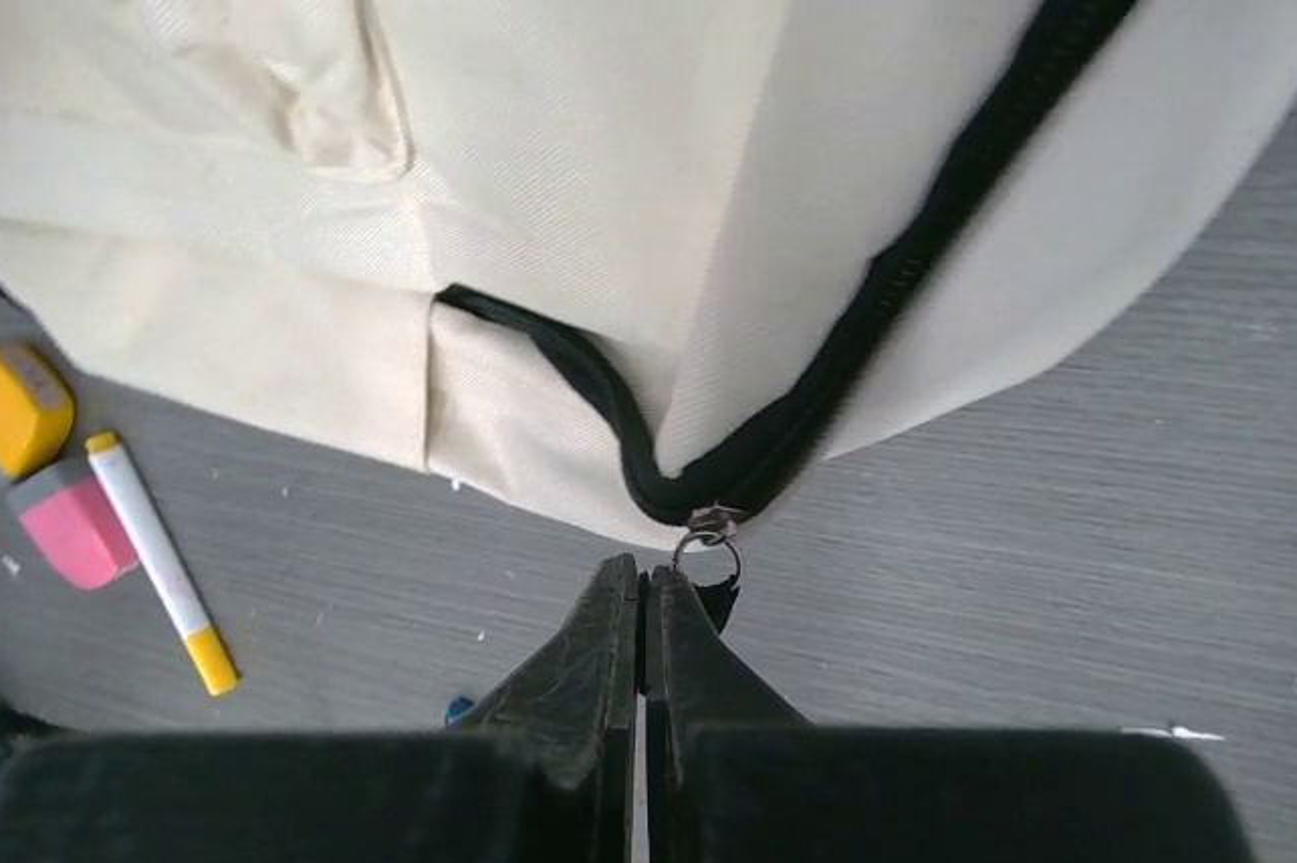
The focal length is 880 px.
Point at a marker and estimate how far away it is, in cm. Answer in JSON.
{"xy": [160, 561], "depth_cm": 36.8}
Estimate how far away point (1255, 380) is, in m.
0.208
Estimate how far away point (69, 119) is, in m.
0.256
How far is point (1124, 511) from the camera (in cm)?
23.0
